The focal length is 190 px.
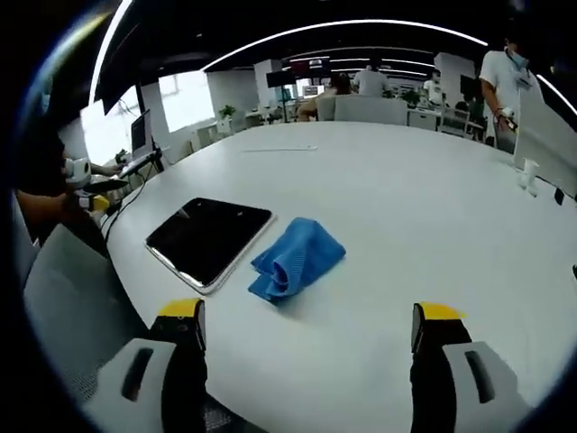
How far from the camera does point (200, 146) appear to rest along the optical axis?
3.908 metres

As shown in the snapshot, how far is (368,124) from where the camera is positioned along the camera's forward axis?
2.799ft

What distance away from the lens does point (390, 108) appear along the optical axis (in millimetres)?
880

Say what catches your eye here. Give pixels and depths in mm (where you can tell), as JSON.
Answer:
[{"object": "mirror", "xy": [209, 238]}, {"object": "crumpled blue cleaning cloth", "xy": [296, 259], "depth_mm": 167}, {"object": "white desk", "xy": [406, 207], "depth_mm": 267}]

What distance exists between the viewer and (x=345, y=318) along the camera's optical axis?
0.494 ft

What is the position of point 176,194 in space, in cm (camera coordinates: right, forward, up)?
(-32.8, 42.7, 6.7)

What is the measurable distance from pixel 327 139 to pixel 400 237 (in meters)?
0.522

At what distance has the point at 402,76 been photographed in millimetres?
3334

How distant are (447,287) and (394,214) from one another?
138 mm

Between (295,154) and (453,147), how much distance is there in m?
0.615

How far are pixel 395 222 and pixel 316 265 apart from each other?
136 millimetres

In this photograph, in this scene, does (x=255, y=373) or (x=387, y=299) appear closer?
(x=255, y=373)

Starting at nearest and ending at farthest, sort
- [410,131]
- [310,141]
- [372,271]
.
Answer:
[372,271]
[310,141]
[410,131]

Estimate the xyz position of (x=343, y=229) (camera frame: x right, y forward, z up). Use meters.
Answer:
(0.058, 0.246, -0.013)

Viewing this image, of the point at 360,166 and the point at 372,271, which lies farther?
the point at 360,166

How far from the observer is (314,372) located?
11.5cm

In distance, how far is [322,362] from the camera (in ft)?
0.397

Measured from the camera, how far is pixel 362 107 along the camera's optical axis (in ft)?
3.131
